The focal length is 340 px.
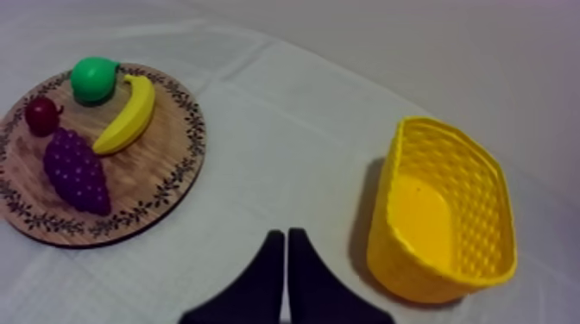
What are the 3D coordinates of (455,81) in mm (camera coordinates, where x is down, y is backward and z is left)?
(-149, -551, -282)

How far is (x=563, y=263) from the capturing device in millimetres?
457

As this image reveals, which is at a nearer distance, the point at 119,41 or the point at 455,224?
the point at 455,224

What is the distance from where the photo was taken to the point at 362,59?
0.596 m

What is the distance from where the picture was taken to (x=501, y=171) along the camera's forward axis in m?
0.386

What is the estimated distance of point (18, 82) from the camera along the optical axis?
37.8cm

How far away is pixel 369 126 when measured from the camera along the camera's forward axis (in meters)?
0.523

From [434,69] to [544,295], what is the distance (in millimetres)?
437

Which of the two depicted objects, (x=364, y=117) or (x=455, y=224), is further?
(x=364, y=117)

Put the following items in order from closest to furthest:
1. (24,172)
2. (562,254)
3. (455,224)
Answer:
(24,172) → (455,224) → (562,254)

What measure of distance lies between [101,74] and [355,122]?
38.0cm

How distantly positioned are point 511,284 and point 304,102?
0.426m

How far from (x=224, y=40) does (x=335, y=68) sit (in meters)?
0.209

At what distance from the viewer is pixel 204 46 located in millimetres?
538

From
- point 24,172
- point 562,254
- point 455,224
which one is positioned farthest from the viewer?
point 562,254

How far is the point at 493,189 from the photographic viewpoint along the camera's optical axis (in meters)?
0.389

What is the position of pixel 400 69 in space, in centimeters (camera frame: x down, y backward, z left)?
(-17.2, -58.0, -18.5)

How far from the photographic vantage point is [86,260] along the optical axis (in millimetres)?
277

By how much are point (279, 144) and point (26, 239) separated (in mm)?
338

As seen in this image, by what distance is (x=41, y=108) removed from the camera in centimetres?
32.6

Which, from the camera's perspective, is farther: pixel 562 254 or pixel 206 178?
pixel 562 254

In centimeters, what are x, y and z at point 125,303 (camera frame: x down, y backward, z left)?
(13.3, -26.6, 16.5)

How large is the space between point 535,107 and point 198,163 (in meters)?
0.580
